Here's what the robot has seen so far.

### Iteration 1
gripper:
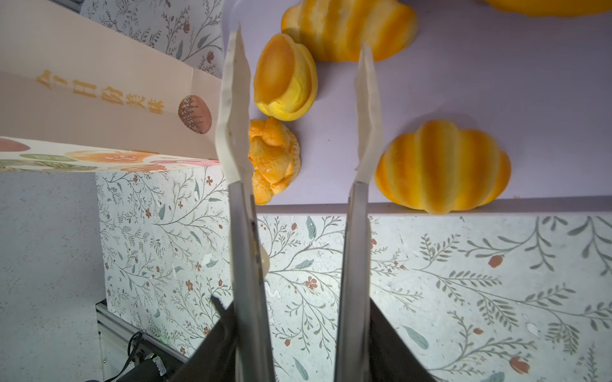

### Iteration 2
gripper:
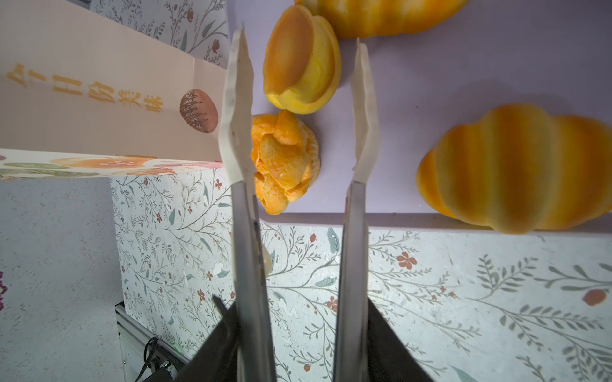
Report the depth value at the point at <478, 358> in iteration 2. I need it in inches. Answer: 6 inches
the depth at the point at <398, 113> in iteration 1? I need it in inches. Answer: 8 inches
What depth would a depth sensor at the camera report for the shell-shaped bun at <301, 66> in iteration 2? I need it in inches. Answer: 6 inches
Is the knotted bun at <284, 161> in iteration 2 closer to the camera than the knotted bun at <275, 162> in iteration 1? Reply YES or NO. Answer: YES
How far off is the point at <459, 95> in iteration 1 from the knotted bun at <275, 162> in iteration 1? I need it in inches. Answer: 7 inches
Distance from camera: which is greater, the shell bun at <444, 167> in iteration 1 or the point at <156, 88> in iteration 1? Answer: the point at <156, 88> in iteration 1
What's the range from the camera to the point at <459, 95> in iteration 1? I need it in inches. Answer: 7 inches
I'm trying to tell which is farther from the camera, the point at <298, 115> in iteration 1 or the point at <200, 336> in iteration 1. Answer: the point at <200, 336> in iteration 1
